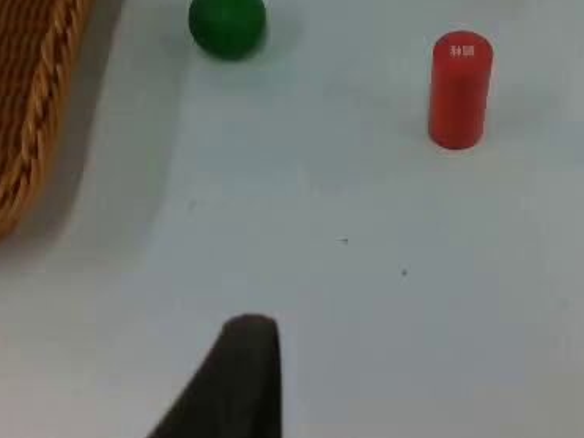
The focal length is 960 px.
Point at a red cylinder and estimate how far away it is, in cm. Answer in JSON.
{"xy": [460, 90], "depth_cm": 45.3}
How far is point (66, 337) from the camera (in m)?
0.434
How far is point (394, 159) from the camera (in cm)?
48.8
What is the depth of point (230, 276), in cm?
44.9
